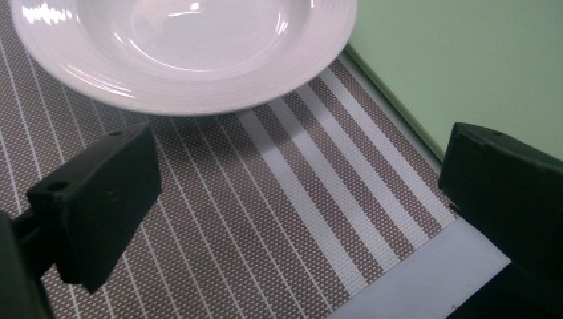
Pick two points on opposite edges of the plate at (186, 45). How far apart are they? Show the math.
Real span ≈ 15.8 cm
Edge pixels: (33, 57), (335, 57)
Span in the image = 335 - 33 = 302 px
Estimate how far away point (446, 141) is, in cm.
18.8
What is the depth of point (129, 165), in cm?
7.2
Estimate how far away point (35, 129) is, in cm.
16.2
